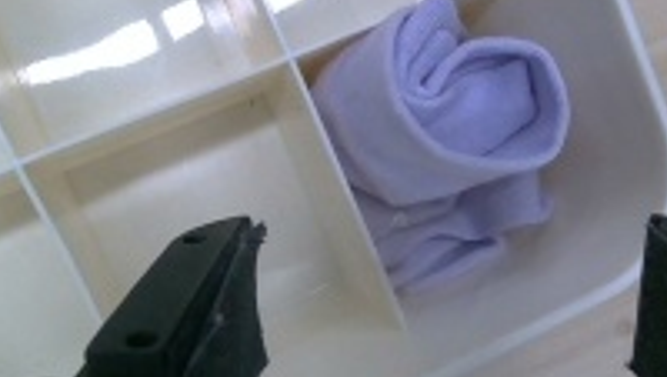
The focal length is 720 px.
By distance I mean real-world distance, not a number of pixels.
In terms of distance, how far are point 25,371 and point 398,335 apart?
99mm

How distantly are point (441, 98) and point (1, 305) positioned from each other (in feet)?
0.40

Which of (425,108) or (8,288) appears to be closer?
(425,108)

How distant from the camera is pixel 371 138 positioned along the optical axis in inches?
6.06

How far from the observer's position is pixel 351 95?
0.15 metres

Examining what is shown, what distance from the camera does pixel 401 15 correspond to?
151 mm

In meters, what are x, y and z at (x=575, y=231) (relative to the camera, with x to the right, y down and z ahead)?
(0.057, 0.010, 0.165)

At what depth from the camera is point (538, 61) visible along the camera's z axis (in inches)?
6.00

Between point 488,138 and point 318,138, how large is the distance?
0.04 metres

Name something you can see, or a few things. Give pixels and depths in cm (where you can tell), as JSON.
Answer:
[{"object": "cream plastic divided tray", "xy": [631, 98], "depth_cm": 14.4}, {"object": "rolled lilac cloth", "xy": [448, 141]}]

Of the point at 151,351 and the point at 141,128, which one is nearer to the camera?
the point at 151,351

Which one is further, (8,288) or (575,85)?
(8,288)

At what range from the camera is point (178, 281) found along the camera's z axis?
0.08 meters

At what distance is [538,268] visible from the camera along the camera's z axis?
16.0cm

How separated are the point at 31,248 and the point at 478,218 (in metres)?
0.11

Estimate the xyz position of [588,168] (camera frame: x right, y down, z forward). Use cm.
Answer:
(5.9, -0.5, 16.3)

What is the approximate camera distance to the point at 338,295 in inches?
7.98

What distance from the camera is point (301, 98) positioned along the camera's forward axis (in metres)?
0.16
